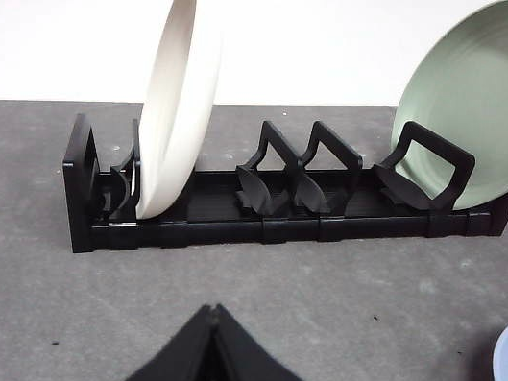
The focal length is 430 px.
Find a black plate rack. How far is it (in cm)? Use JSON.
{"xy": [295, 203], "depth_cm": 42.1}
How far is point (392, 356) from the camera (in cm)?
28.3
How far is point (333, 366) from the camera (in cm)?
27.4
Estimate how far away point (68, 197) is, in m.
0.33
